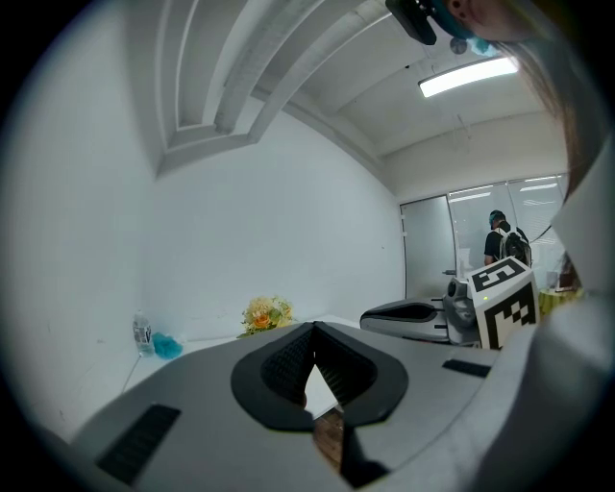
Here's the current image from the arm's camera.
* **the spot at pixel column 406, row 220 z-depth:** 200.8 centimeters
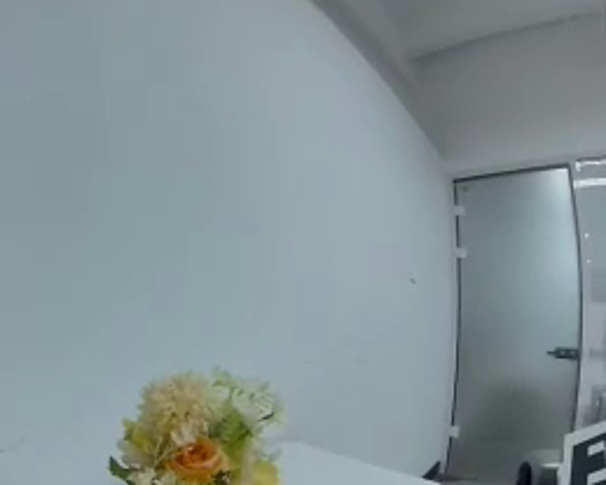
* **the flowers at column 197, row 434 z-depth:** 20.3 centimeters
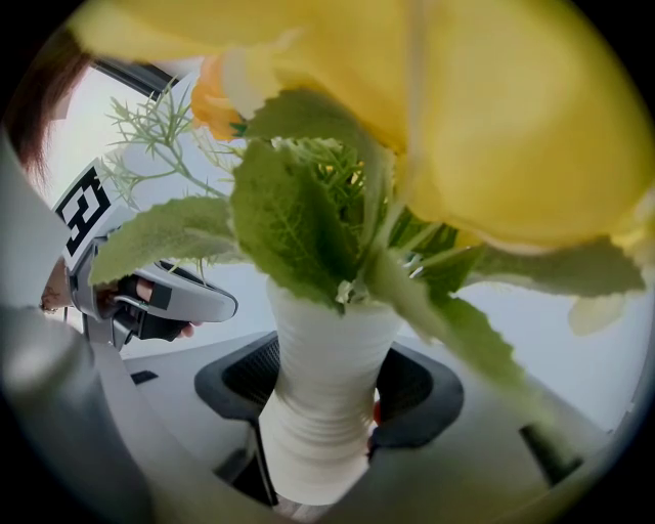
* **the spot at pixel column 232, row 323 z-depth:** 33.7 centimeters
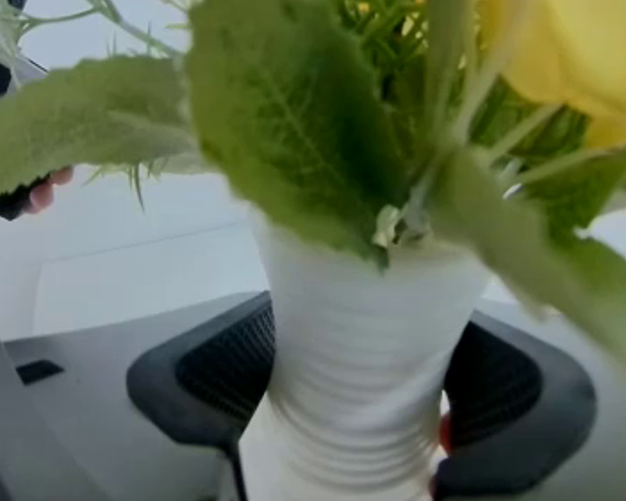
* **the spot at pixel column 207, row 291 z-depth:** 37.9 centimeters
